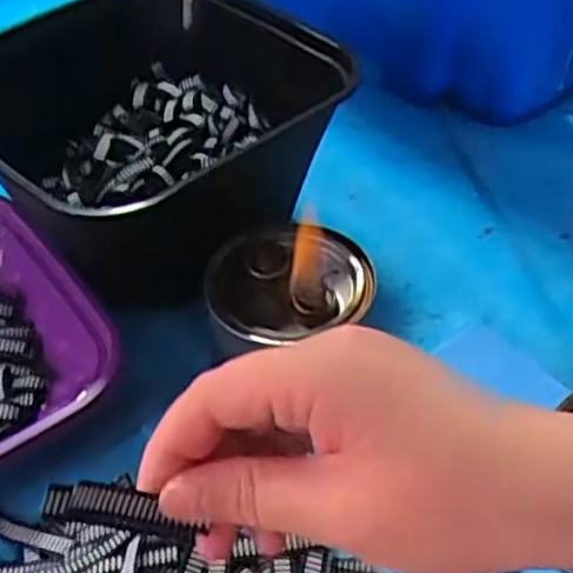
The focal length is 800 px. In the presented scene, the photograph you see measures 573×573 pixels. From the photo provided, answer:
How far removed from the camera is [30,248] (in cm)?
43.2

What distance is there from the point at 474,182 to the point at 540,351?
5.47 inches

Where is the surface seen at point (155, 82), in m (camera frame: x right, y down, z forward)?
(-0.081, -0.127, 0.505)

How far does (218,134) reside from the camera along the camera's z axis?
46.2 centimetres

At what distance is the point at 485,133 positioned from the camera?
54.8 centimetres

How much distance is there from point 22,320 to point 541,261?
0.289 meters

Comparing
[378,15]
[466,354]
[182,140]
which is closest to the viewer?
[466,354]

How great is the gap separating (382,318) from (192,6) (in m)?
0.224

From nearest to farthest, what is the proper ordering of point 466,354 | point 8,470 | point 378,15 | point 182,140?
1. point 8,470
2. point 466,354
3. point 182,140
4. point 378,15

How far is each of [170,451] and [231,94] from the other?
304 mm

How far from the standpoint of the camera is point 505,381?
0.405 m

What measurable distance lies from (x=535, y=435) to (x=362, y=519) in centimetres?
5.6

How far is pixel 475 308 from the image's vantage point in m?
0.434

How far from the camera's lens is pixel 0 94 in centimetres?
46.4

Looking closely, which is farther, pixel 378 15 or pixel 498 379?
pixel 378 15

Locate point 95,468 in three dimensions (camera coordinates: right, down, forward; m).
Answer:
(-0.089, 0.085, 0.376)

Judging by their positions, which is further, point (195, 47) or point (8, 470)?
point (195, 47)

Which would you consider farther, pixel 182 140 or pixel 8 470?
pixel 182 140

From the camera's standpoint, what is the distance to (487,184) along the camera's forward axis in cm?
50.7

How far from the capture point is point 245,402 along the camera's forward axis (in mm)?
232

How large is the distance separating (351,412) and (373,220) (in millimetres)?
280

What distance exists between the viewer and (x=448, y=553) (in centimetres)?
21.8

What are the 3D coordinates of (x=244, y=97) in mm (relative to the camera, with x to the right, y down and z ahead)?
(-26, -115, 494)
